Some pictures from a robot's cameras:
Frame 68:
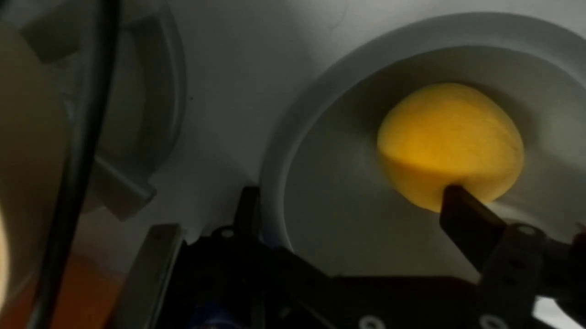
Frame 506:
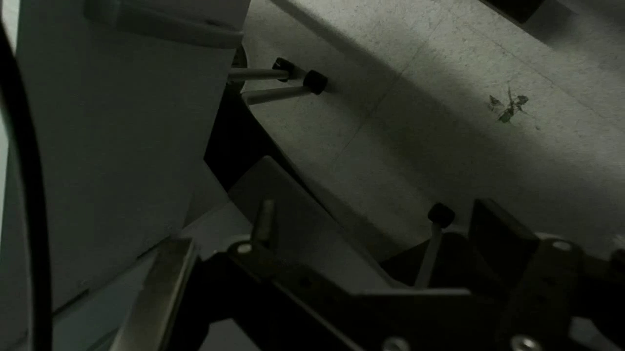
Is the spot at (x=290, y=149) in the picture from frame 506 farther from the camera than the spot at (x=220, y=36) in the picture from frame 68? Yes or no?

yes

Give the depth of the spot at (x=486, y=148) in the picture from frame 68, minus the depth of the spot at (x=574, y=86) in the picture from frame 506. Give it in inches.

-24.0

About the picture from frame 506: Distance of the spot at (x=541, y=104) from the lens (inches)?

30.5

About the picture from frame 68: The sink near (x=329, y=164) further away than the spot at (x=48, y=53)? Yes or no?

yes

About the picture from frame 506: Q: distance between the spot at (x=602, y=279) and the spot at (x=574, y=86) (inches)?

32.4

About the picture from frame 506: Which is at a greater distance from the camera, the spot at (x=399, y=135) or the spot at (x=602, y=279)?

spot at (x=399, y=135)

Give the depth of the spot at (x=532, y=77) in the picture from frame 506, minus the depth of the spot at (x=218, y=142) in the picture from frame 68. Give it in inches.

24.3

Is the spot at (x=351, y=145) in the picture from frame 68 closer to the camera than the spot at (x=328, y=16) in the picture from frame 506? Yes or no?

yes

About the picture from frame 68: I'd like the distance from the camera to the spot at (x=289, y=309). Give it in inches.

3.4

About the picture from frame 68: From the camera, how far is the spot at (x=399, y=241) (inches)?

6.8

